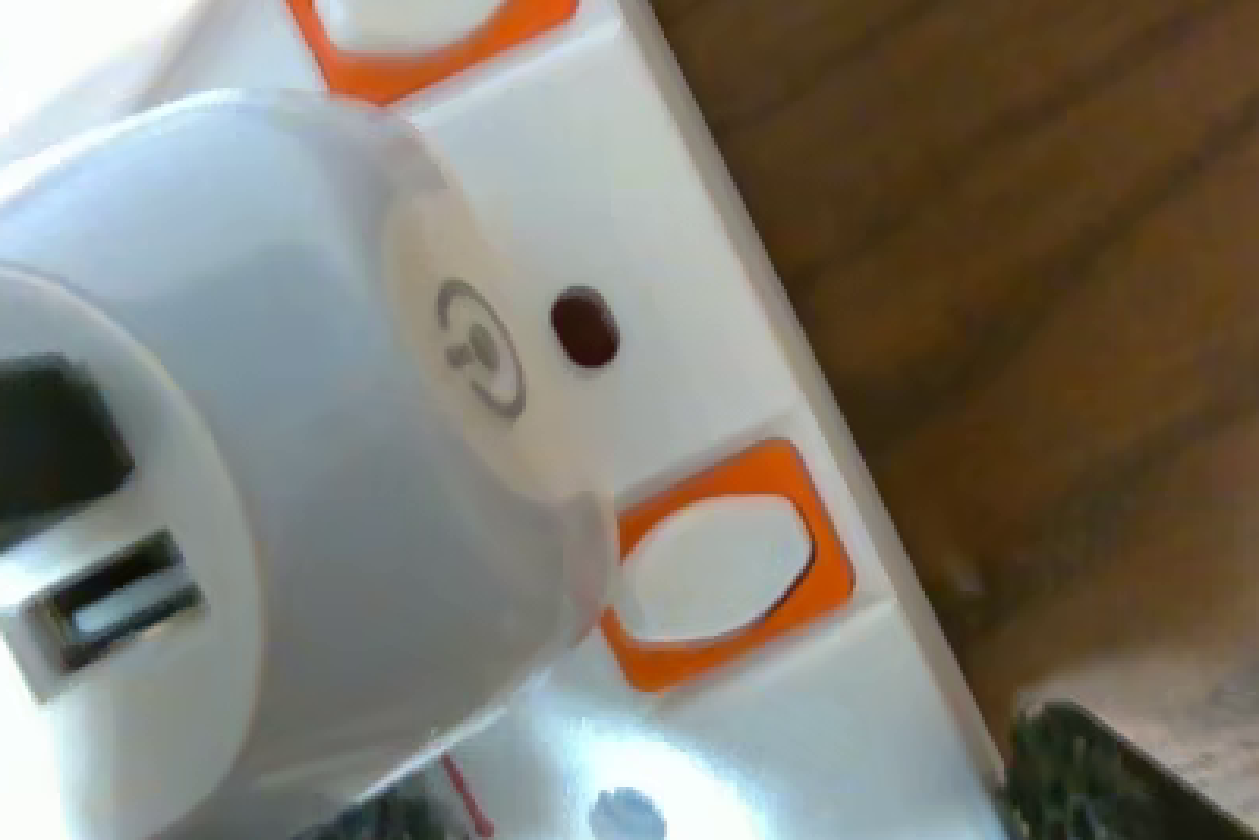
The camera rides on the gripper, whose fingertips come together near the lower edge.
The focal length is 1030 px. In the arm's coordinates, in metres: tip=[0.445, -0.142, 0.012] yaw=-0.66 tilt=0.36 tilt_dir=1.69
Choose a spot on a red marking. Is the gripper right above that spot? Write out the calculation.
Red marking: at (479, 819)
Where the gripper would land: (652, 822)
Offset right in the picture ~ -0.016 m
Offset up in the picture ~ 0.001 m
Picture right, in the arm's axes = (cos(yaw), sin(yaw)) = (cos(-0.66), sin(-0.66)) = (0.790, -0.613)
Picture up, in the arm's axes = (-sin(yaw), cos(yaw)) = (0.613, 0.790)
Move = offset right * picture right + offset up * picture up = -0.016 * (0.790, -0.613) + 0.001 * (0.613, 0.790) = (-0.012, 0.011) m
New position = tip + move = (0.445, -0.142) + (-0.012, 0.011) = (0.433, -0.131) m
Distance to move = sqrt((-0.012)**2 + 0.011**2) = 0.016 m
Lined up (within 0.02 m)? 0.016 < 0.02, so yes
